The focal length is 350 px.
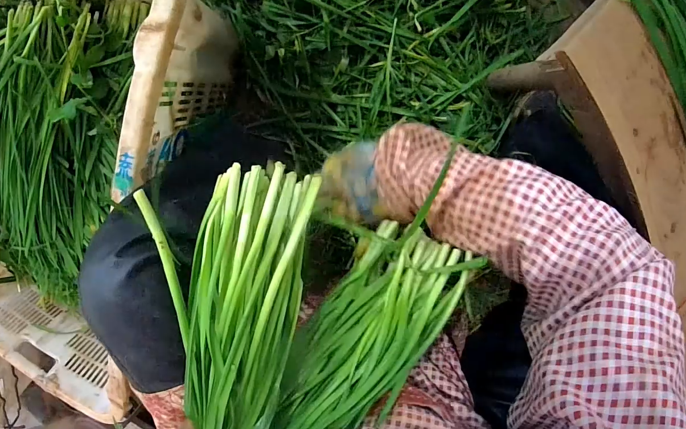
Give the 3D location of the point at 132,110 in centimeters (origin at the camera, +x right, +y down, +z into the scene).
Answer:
(-18.1, -9.9, 26.1)

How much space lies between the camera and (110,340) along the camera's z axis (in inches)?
8.51

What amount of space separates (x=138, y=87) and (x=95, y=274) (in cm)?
16.7

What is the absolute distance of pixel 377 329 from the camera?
25.8 centimetres

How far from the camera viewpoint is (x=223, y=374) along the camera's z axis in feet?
0.666

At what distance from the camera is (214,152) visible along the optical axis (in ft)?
1.440

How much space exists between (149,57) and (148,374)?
27.4 centimetres

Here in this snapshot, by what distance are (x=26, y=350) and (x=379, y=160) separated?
116.7 centimetres

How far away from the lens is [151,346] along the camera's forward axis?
22.4 cm

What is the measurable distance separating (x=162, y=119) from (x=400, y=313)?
0.311 meters

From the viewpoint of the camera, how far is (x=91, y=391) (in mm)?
429

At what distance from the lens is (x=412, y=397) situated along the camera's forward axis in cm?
26.8

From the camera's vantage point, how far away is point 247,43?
1.702 ft

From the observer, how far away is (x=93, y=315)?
20.8 cm

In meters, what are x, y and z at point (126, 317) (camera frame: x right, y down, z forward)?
(-0.158, 0.074, 0.213)

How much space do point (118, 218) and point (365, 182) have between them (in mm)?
215

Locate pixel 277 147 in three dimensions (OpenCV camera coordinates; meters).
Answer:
(-0.100, -0.106, 0.534)
